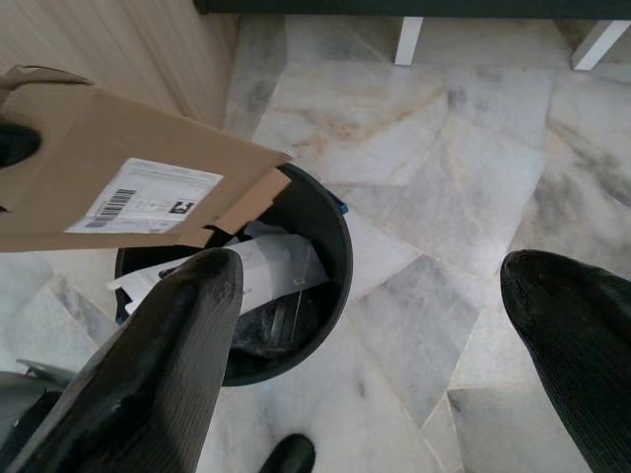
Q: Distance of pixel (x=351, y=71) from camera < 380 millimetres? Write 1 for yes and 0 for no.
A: 0
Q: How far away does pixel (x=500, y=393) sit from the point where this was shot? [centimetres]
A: It's roughly 68.5 centimetres from the lens.
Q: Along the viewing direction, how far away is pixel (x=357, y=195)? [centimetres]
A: Depth: 80.7 centimetres.
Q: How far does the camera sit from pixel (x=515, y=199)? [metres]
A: Somewhere near 0.793 metres.
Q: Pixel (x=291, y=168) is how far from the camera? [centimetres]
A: About 52.8 centimetres from the camera.
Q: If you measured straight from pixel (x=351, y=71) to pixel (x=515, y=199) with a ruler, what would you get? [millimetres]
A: About 447 millimetres apart.
